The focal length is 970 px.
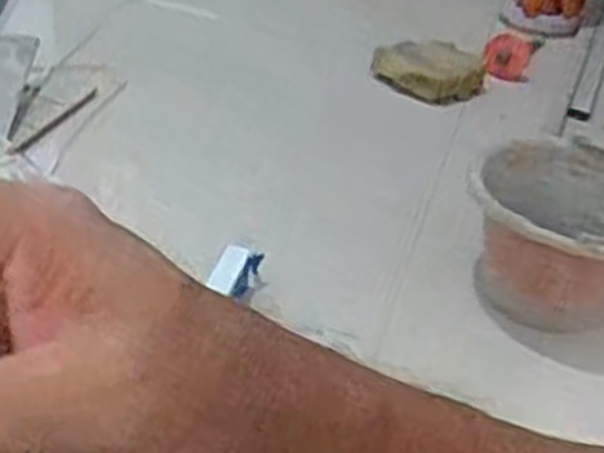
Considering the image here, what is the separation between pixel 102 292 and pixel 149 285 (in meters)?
0.011

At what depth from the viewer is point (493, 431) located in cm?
30.0

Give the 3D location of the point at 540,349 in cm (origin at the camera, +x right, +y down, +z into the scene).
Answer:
(28.6, 15.2, 122.9)

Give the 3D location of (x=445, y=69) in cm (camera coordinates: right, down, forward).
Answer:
(23.4, -26.1, 170.2)

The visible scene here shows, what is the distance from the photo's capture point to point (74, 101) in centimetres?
149.7

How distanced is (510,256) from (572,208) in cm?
11.4

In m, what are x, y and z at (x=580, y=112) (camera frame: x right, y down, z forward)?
(0.451, -0.184, 1.706)

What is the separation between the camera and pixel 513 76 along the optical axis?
1798mm

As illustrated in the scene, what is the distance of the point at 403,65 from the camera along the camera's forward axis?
1.654 m

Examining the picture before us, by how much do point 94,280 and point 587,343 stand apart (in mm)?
1096

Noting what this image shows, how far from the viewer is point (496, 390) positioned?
1.255 metres

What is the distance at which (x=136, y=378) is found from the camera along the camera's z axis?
0.210 meters

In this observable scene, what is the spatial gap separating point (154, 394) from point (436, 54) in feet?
5.092

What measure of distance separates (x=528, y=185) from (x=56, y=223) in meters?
1.103

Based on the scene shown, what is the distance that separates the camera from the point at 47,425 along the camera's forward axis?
204 mm

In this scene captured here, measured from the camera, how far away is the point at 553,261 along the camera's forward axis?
1.248 m

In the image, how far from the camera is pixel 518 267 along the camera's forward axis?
4.106ft
